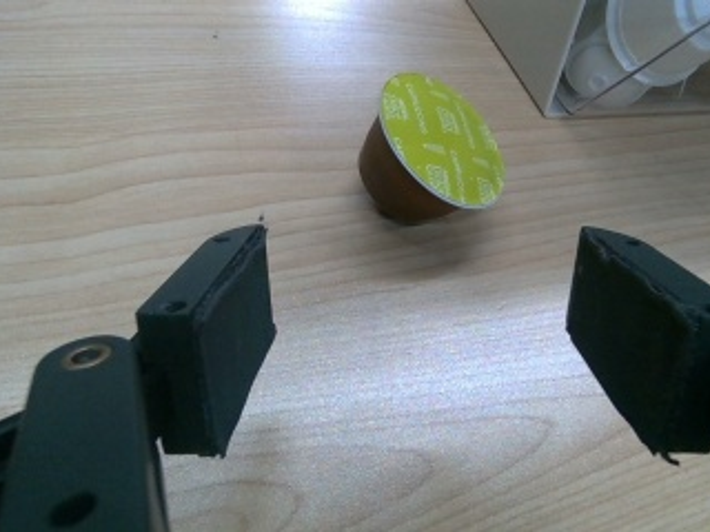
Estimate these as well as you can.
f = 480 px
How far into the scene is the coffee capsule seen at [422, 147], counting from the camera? 15.0 cm.
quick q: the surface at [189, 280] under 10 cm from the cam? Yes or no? Yes.
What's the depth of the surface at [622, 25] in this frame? 18.4 cm.
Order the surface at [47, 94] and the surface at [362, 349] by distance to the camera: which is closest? The surface at [362, 349].
